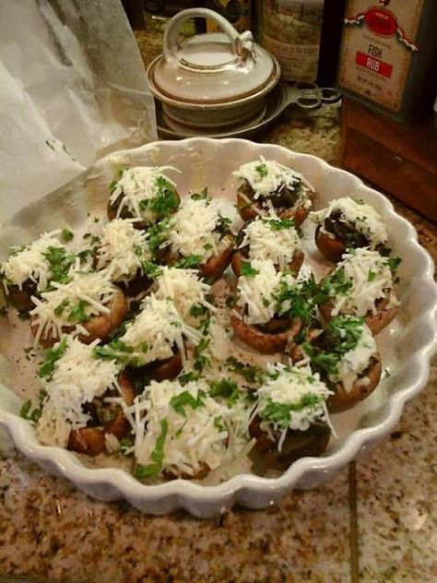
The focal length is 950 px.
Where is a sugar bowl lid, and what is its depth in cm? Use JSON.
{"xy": [210, 65], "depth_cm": 74.3}
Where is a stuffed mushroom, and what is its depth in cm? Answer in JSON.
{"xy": [82, 398], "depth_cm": 53.5}
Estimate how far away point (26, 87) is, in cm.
66.7
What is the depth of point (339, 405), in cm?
55.8
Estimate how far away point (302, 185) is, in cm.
67.1
